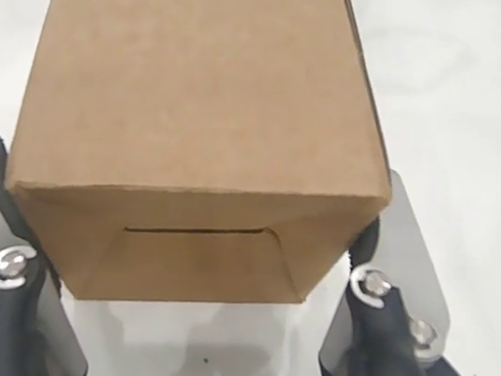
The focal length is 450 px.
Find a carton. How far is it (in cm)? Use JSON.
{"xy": [200, 110], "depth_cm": 9.9}
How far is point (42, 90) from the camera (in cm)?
10.1
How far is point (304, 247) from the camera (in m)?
0.108
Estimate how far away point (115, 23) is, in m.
0.115
